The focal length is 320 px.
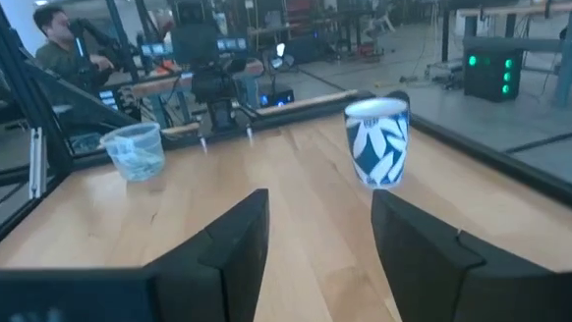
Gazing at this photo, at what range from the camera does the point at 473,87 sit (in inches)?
130.83

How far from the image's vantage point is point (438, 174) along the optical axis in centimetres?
44.9

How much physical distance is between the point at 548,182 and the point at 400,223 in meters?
0.391

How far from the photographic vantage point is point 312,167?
536 millimetres

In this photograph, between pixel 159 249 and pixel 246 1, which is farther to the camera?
pixel 246 1

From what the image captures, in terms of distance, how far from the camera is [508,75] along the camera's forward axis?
9.864ft

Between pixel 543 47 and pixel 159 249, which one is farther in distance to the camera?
pixel 543 47

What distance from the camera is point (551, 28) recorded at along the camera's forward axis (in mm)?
2898

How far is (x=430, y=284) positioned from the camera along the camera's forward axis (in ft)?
0.238

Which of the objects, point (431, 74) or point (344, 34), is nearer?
point (431, 74)

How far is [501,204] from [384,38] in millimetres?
4579

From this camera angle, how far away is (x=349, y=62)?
4.583 m

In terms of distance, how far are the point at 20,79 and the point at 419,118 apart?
784mm

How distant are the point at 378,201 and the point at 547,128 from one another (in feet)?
9.869

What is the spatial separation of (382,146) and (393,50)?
4.497 metres

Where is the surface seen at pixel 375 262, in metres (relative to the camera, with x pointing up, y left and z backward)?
(-0.101, -0.090, -0.319)

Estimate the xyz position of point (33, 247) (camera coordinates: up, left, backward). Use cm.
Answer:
(-12.1, 35.2, -45.4)

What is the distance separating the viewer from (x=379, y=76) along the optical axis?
3.916m

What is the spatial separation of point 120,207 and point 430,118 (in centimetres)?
296.5

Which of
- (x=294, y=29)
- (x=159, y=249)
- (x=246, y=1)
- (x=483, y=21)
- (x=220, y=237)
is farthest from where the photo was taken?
(x=294, y=29)

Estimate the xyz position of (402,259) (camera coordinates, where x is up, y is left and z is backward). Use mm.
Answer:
(-27, -32, -87)

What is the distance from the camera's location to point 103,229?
0.465 meters

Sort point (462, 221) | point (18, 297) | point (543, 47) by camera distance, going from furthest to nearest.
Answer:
point (543, 47)
point (462, 221)
point (18, 297)
